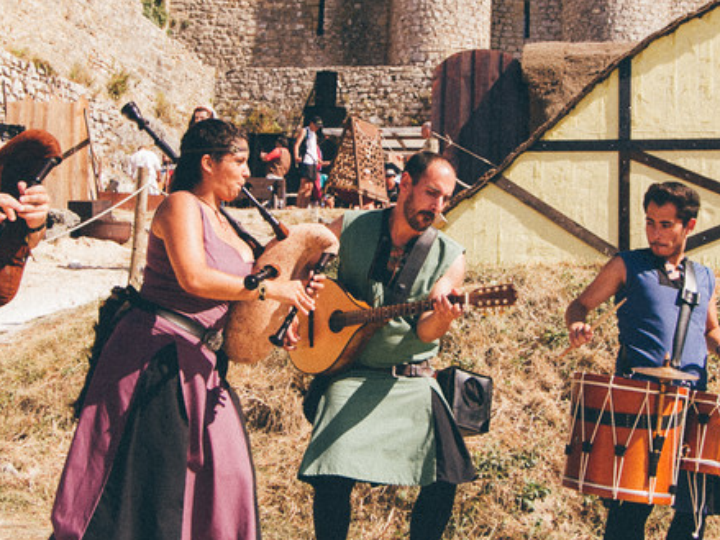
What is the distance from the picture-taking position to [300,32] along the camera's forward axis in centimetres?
2646

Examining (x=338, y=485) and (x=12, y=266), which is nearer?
(x=12, y=266)

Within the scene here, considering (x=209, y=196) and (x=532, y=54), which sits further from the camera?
(x=532, y=54)

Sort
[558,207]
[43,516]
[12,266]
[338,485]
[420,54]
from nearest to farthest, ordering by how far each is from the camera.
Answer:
[12,266], [338,485], [43,516], [558,207], [420,54]

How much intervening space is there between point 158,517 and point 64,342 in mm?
4375

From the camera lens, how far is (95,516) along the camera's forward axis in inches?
120

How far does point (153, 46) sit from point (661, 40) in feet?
53.2

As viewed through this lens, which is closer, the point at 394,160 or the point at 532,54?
the point at 532,54

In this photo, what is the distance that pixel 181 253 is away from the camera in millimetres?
3006

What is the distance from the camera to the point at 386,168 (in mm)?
16220

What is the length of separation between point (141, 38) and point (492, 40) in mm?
9873

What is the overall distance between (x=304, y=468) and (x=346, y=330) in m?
0.50

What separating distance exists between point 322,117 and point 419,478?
61.5 ft

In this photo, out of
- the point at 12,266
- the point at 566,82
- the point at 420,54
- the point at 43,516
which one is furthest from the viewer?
the point at 420,54

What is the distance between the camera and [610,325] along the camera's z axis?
6248mm

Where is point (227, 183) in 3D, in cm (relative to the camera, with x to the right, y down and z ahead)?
(-44, -29, 325)

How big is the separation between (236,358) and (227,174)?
1.95ft

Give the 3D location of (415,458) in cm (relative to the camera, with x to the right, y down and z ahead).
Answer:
(19, 65, 357)

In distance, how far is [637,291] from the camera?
3703 millimetres

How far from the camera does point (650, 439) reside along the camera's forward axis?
3.53 meters

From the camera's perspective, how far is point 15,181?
296 cm

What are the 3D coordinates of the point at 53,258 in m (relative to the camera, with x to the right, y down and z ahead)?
(-3.72, -0.15, 12.08)

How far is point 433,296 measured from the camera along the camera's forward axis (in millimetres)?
3465
